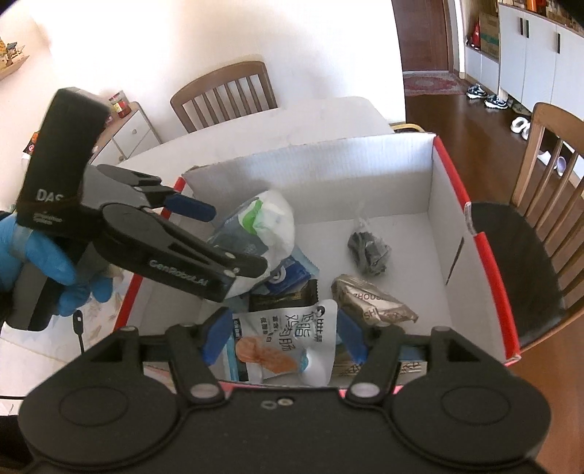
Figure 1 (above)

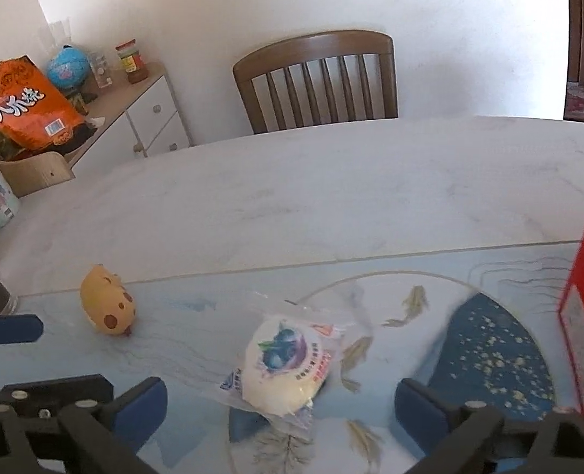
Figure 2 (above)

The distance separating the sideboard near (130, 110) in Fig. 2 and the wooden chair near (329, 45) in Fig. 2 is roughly 535 millimetres.
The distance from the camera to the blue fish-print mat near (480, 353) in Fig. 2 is 262 millimetres.
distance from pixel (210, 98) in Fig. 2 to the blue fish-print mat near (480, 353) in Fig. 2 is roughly 1124 millimetres
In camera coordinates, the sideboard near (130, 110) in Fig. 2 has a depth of 915 millimetres.
